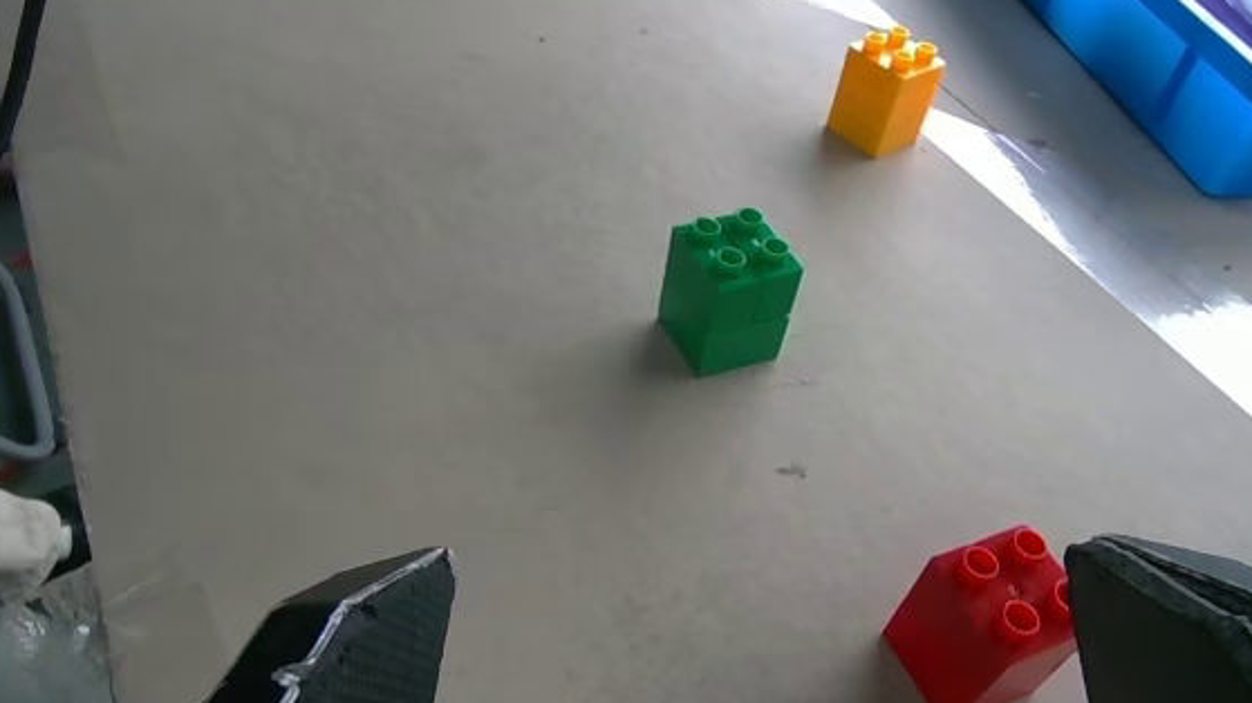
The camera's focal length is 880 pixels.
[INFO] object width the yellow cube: 4.1 cm.
